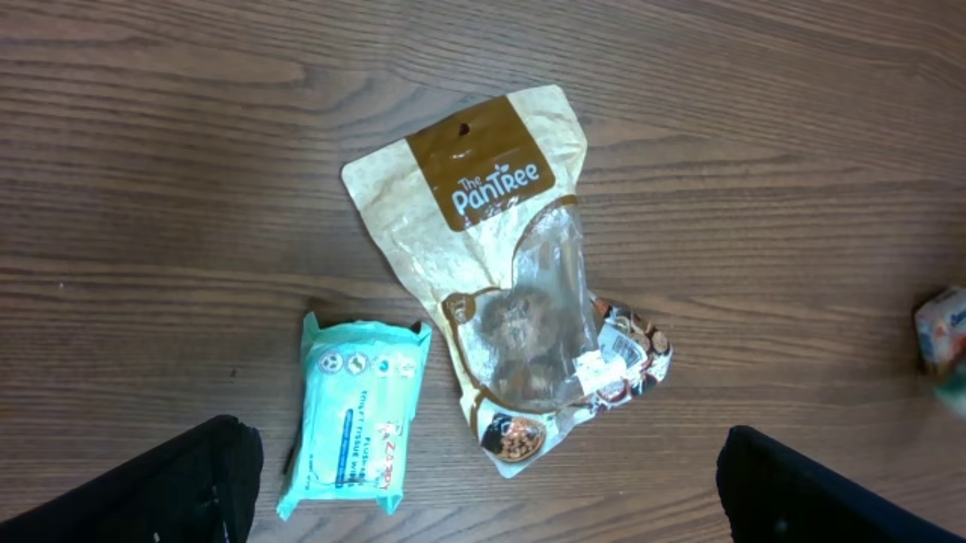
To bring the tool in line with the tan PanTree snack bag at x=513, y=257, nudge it right.
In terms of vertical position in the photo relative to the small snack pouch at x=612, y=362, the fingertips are further down.
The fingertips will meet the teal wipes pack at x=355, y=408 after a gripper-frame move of 7.7 cm left, 12.9 cm down and 15.6 cm forward.
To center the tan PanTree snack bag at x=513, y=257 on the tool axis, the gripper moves 1.8 cm right and 5.1 cm down.
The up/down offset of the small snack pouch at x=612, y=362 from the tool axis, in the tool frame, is 11.3 cm down.
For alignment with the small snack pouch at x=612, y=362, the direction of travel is right.
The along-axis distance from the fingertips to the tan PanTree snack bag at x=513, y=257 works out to 20.3 cm.
